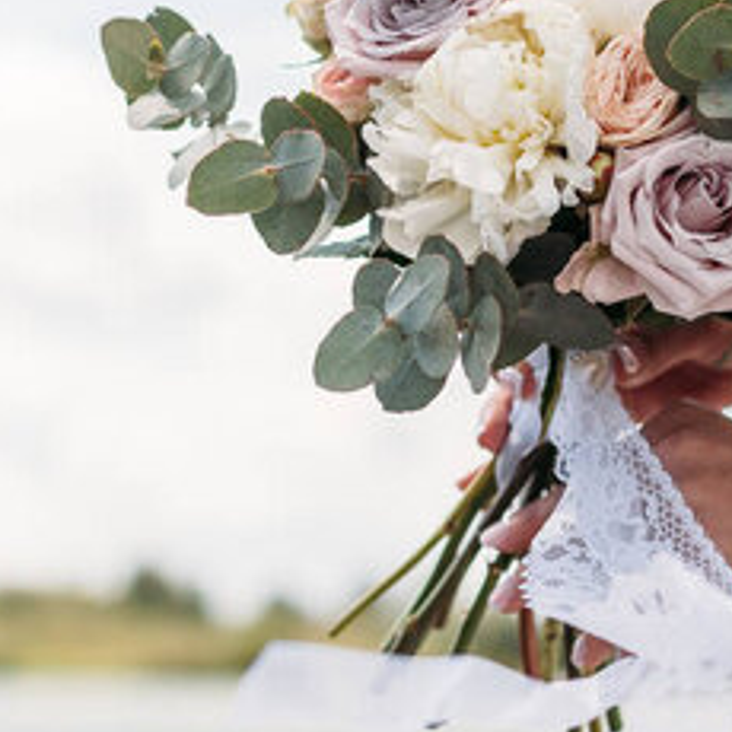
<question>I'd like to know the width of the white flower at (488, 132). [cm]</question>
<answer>9.3 centimeters or so.</answer>
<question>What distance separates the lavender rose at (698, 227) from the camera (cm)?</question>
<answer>Its depth is about 91.8 centimeters.</answer>
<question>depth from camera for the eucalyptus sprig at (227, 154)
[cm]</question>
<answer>I'd say 95.7 centimeters.</answer>
